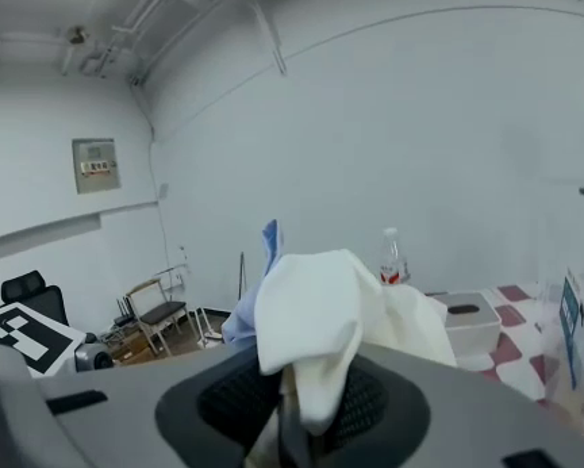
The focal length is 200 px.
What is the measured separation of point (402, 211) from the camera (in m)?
1.147

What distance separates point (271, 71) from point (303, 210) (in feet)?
3.549

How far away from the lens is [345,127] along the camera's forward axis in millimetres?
1177

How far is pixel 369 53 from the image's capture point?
0.986 m

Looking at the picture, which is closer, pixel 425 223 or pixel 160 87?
pixel 425 223

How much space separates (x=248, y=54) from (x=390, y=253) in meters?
1.824

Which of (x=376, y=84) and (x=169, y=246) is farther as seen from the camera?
(x=169, y=246)

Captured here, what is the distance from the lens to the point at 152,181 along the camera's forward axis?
2036 millimetres

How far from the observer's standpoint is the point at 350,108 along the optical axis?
3.717 ft

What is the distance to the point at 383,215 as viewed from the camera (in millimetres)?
1205

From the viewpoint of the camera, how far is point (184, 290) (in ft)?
7.450

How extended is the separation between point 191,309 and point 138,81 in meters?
2.840

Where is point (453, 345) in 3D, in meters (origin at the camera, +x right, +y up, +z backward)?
(0.292, -0.204, -0.283)

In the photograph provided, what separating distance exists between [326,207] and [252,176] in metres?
0.637

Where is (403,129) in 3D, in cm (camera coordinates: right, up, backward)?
(65.2, 62.0, -103.2)

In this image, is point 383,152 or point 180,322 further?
point 180,322

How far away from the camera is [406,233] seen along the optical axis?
45.87 inches

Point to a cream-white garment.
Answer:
(321, 302)
